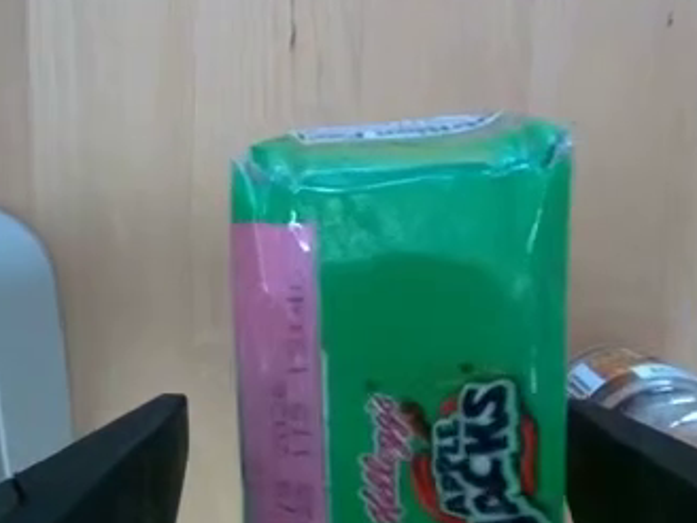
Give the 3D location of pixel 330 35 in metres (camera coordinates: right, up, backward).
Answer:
(-0.005, 0.062, -0.193)

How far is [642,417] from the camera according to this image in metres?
0.158

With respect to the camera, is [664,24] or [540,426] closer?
[540,426]

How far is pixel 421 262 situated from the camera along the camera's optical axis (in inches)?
3.01

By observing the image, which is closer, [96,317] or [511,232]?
[511,232]

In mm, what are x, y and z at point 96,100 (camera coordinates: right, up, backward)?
(-71, 45, -193)

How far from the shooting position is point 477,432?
77mm

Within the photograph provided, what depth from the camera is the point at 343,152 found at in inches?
3.10

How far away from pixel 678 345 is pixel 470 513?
152 millimetres

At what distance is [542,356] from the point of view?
3.03 inches

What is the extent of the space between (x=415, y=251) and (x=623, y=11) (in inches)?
5.92

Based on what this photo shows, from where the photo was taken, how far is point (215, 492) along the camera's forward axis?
0.678ft

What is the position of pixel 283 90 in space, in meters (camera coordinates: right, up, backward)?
(-0.018, 0.047, -0.194)

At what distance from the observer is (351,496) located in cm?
7.8

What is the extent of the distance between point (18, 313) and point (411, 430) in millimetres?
130

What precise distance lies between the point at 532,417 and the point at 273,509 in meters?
0.032

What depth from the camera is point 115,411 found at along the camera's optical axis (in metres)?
0.203

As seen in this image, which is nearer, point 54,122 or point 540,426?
point 540,426

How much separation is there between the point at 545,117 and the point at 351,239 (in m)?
0.137

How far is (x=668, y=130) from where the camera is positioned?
0.649ft
